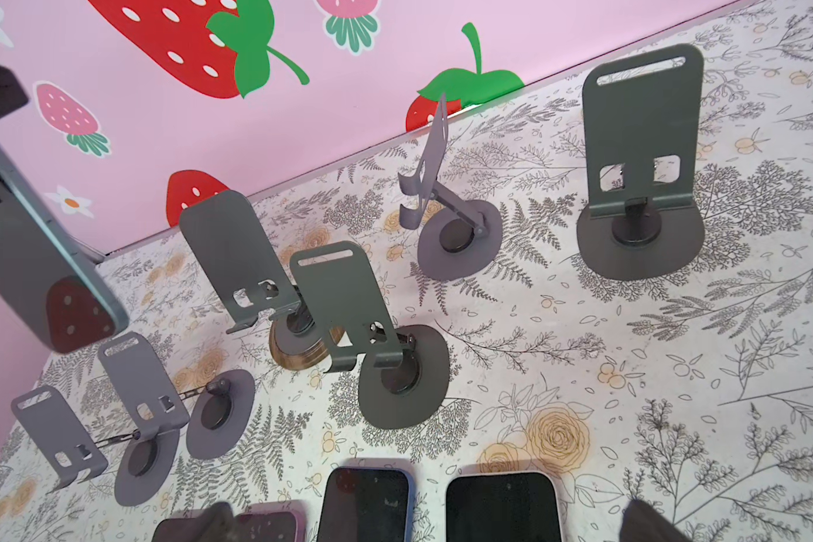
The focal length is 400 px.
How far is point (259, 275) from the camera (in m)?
0.32
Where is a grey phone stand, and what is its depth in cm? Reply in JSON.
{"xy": [640, 225], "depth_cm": 28.9}
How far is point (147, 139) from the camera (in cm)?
53.5
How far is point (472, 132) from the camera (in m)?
0.43
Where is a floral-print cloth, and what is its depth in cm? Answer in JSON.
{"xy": [765, 391], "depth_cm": 21.9}
